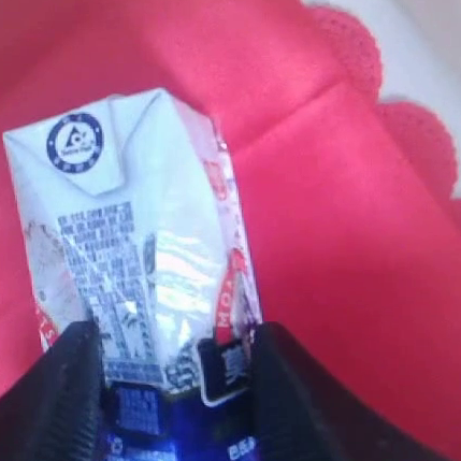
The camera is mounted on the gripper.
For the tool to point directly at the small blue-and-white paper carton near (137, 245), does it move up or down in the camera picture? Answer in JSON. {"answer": "up"}
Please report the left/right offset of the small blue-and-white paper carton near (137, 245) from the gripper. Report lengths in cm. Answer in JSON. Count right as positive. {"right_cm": -0.9}
